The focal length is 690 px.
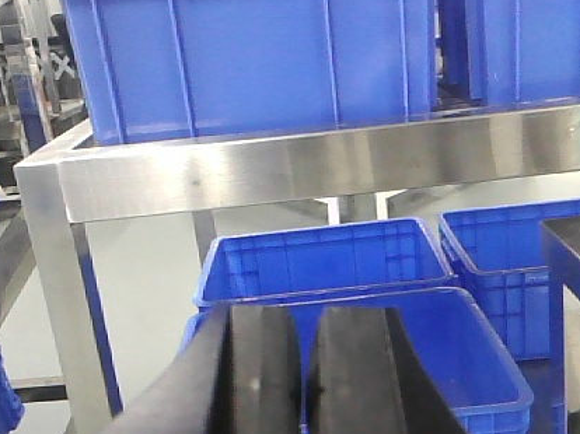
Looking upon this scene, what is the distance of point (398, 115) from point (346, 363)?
22.03 inches

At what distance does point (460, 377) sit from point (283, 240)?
1.492 ft

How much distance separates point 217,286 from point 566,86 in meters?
0.77

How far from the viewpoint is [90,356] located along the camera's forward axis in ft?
2.17

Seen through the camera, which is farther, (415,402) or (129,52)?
(129,52)

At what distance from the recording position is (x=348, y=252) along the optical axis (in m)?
1.42

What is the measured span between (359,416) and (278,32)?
1.859ft

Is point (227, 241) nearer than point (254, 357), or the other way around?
point (254, 357)

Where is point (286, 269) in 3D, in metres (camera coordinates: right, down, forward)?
(-0.006, 0.108, 1.417)

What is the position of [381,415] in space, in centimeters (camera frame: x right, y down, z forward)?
(1.1, 2.5, 8.7)

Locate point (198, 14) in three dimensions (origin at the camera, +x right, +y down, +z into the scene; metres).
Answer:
(-0.082, -0.182, 0.617)

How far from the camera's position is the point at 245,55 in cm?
62.7

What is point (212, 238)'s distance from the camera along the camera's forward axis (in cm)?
140.8

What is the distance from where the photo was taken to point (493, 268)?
4.860ft

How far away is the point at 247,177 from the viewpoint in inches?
24.08

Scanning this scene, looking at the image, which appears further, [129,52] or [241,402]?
[129,52]

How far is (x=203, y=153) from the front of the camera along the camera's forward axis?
60.5 cm

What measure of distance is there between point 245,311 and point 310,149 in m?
0.49

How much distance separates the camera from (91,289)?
2.152 ft

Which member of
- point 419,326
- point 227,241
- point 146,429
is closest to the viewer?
point 146,429

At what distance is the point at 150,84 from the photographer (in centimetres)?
63.9

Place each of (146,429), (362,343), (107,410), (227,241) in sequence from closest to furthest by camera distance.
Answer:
(146,429), (362,343), (107,410), (227,241)

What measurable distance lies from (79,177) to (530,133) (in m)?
0.40
